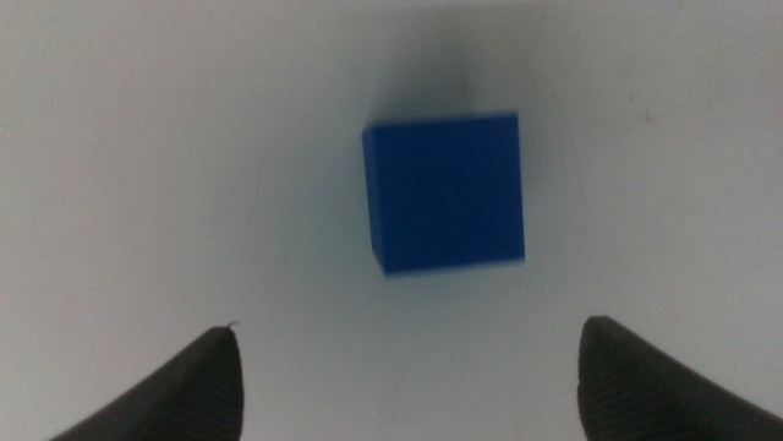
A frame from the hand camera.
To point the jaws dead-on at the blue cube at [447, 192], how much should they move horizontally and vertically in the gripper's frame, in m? Go 0.014 meters right and 0.011 meters up.
